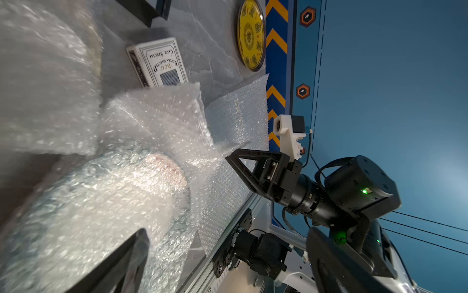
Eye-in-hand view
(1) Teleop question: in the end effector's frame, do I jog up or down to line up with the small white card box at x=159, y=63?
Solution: Up.
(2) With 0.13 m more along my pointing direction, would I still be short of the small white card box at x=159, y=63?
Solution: Yes.
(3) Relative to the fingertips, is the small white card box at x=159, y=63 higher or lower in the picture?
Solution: Higher.
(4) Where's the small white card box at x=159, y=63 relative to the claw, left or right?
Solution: Left.
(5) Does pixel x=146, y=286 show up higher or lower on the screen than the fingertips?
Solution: Lower.
